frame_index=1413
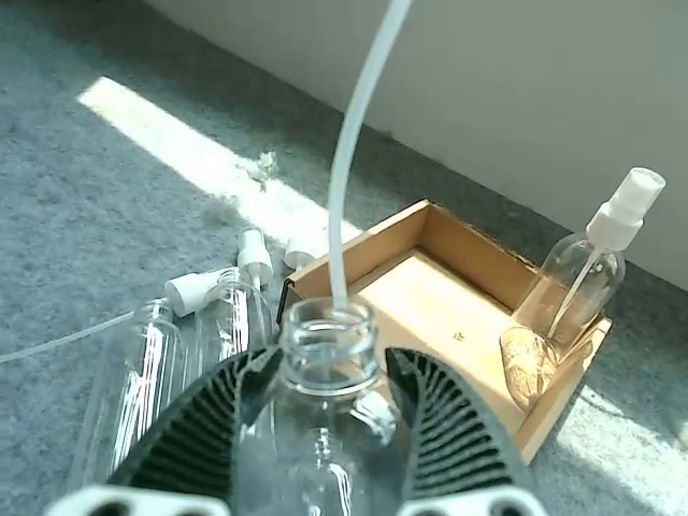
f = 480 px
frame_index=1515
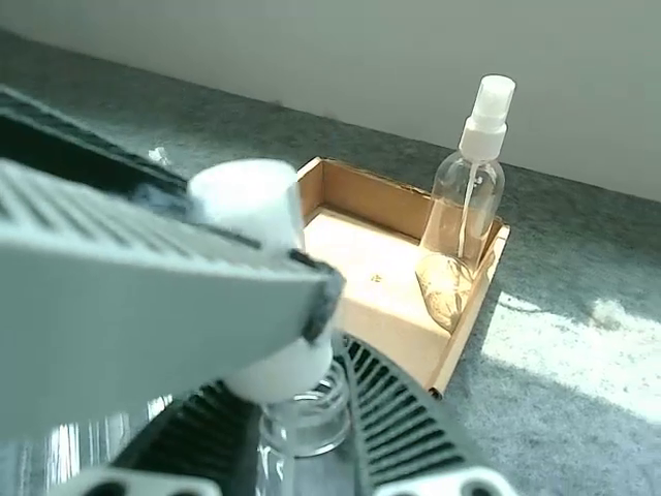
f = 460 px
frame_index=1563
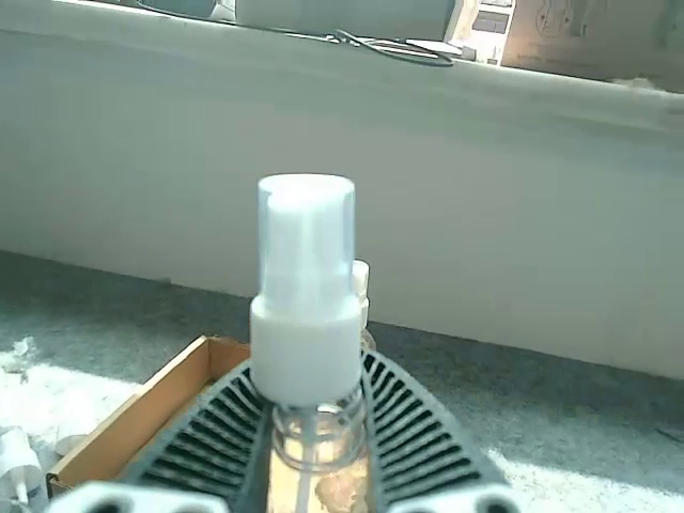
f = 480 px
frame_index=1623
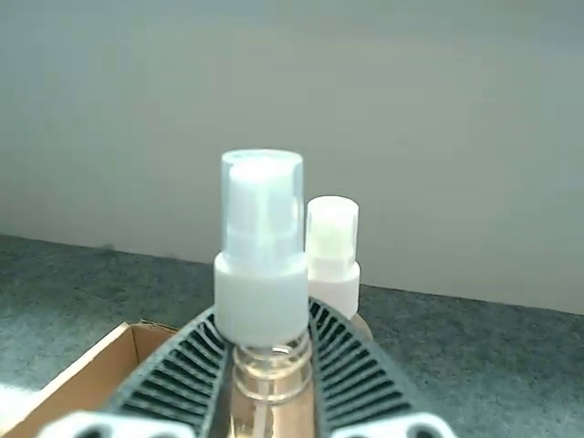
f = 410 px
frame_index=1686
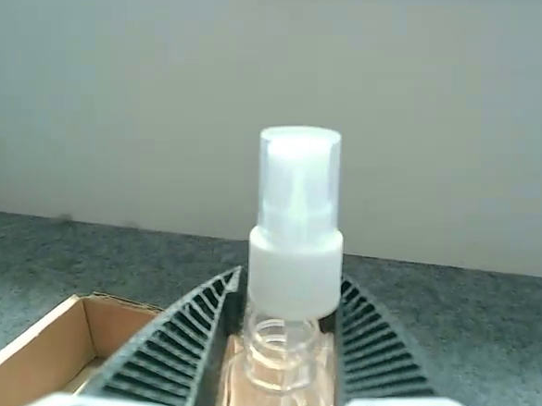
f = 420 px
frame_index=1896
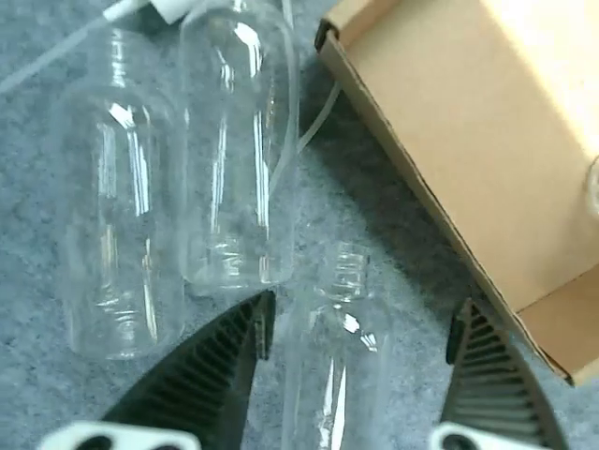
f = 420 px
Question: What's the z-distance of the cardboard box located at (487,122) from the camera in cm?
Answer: ~17.1 cm

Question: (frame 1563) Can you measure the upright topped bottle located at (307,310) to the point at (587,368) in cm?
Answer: ~47.7 cm

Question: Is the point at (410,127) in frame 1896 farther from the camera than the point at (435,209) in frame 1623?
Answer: No

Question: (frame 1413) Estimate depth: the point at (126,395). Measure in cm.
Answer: ~24.7 cm

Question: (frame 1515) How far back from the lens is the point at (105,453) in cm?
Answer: ~22.4 cm

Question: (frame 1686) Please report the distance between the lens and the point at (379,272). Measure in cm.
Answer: ~32.3 cm

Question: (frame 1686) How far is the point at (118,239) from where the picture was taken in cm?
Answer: ~35.4 cm

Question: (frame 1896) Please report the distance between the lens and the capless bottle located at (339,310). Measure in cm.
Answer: ~18.6 cm

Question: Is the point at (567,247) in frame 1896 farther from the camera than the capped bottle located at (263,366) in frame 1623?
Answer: Yes

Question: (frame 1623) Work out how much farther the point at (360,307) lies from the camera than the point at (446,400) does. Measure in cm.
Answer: ~8.0 cm

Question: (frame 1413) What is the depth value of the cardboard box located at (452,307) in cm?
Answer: ~34.6 cm

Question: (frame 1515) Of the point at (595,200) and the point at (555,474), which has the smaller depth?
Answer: The point at (555,474)

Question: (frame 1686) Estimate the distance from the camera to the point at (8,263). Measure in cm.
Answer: ~31.7 cm

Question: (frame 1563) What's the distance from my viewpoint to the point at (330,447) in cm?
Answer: ~9.1 cm

